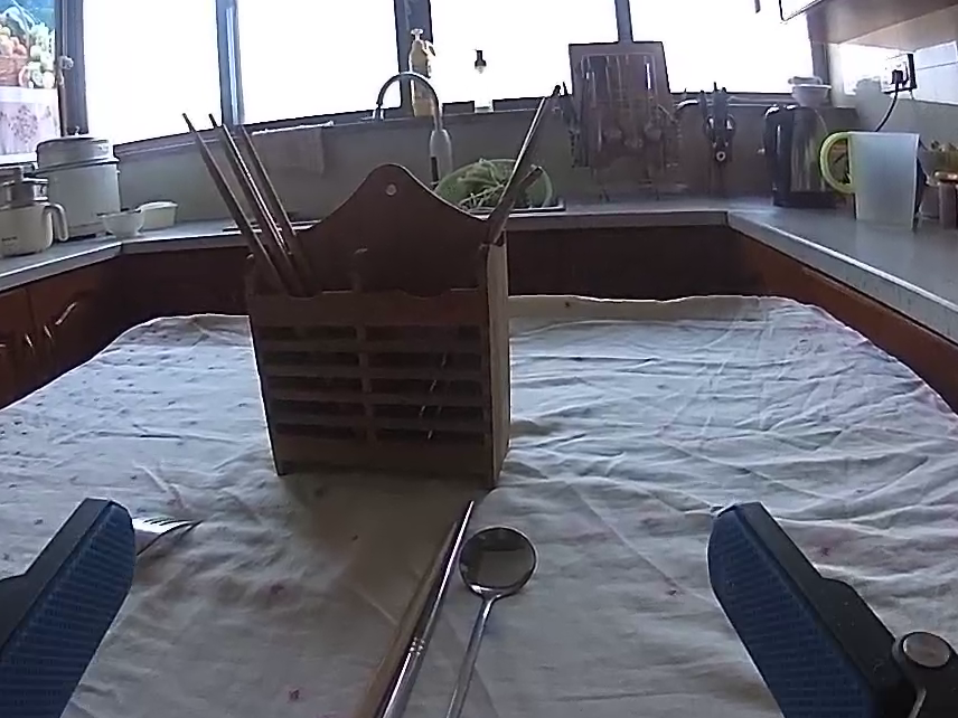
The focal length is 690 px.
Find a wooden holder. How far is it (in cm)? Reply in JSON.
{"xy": [381, 372], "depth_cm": 39.3}
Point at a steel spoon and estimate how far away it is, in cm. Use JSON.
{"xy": [499, 559], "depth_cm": 29.2}
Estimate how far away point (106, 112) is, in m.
2.386
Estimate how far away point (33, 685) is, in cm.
6.8
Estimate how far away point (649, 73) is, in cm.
166.4
